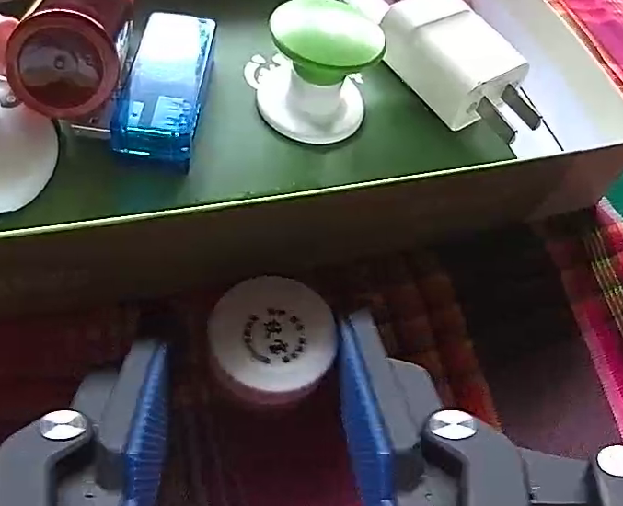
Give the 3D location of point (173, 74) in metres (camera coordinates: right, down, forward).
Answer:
(-0.039, -0.050, 0.150)

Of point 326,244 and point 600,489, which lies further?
point 326,244

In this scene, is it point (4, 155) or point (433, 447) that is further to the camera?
point (4, 155)

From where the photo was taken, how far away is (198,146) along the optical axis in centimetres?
15.8

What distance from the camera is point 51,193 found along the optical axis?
139 mm

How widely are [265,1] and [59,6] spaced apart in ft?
0.323

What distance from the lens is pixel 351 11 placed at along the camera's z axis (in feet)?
0.508

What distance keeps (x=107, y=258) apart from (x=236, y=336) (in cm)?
3.1

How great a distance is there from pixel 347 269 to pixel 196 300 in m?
0.039

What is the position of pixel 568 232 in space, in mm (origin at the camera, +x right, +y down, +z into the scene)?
(82, -4, 169)

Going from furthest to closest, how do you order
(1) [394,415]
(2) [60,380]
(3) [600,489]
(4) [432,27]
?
(4) [432,27] → (2) [60,380] → (1) [394,415] → (3) [600,489]

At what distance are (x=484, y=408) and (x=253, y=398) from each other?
5.9 centimetres

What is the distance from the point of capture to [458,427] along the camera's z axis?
0.084 meters

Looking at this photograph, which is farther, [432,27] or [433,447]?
[432,27]

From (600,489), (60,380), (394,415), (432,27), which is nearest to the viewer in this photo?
(600,489)

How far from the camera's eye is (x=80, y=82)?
13.1 centimetres

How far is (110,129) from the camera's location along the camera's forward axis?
0.453 feet

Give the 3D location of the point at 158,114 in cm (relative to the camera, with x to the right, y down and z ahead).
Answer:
(-4.0, -3.6, 14.2)

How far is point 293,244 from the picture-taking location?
127 millimetres

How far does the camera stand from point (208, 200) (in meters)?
0.148

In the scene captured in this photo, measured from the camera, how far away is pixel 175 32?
159 mm

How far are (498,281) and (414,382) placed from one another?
6.7cm

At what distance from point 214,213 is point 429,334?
0.219ft
